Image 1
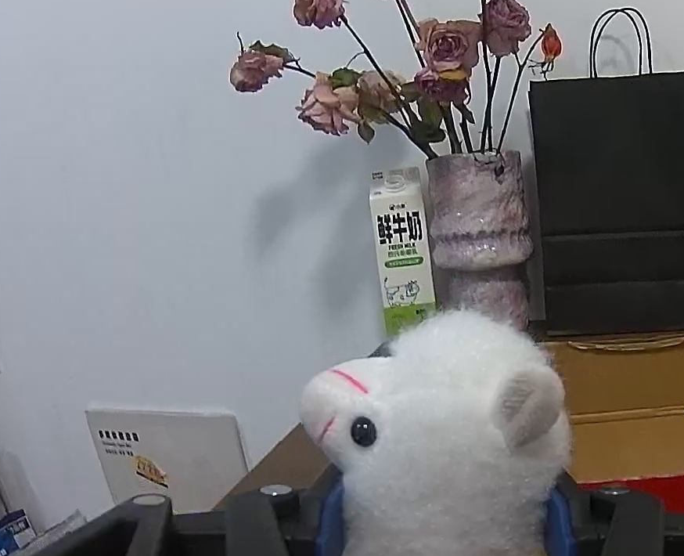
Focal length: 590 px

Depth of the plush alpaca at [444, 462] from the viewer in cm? approx. 11.0 cm
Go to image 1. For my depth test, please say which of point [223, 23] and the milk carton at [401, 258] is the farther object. point [223, 23]
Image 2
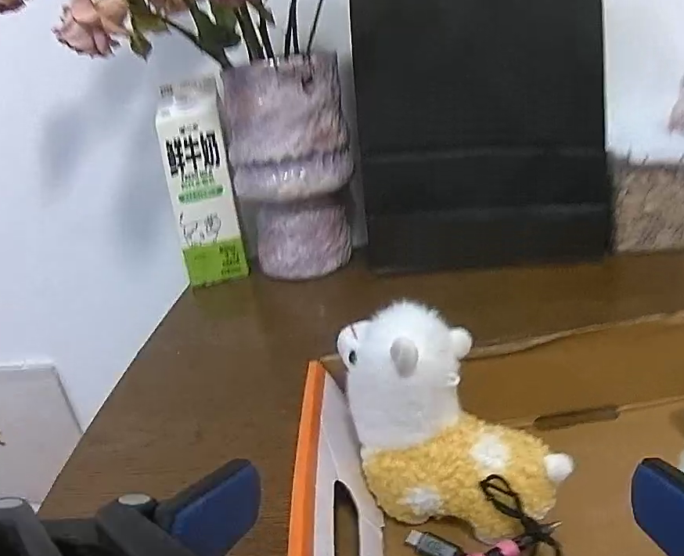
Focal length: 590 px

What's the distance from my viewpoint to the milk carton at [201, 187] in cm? approx. 64.3 cm
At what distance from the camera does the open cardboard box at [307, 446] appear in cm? approx. 27.4 cm
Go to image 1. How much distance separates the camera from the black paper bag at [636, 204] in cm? approx. 64.7 cm
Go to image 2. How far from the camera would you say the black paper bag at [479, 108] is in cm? approx. 55.7 cm
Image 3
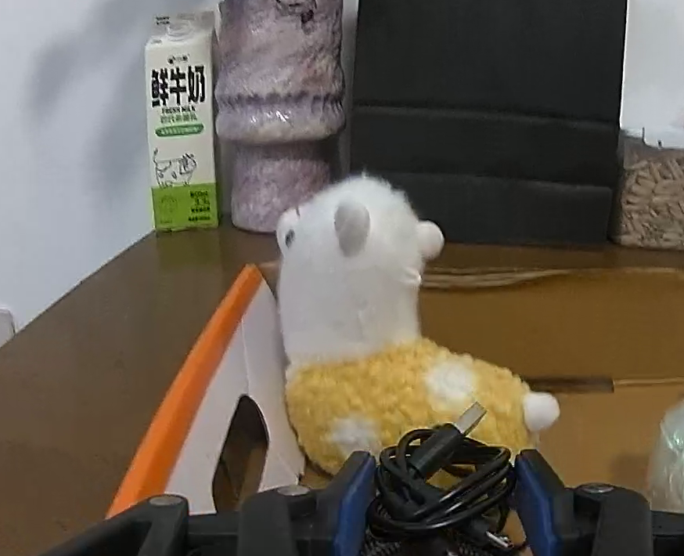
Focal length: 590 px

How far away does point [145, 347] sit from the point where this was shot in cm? approx. 37.1 cm
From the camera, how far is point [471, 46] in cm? approx. 50.3 cm
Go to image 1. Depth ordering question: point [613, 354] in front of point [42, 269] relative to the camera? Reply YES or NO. YES
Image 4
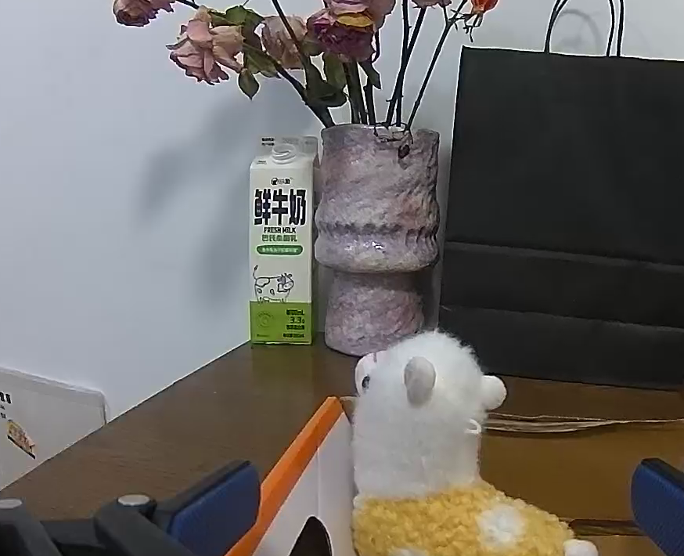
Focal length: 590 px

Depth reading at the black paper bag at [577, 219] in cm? approx. 52.5 cm
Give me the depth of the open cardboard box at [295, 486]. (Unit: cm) approx. 23.0 cm
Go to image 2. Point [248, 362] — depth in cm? approx. 50.9 cm
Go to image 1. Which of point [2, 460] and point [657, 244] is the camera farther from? point [2, 460]
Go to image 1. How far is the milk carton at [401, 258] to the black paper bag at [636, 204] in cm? approx. 31.6 cm
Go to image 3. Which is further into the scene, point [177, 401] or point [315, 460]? point [315, 460]
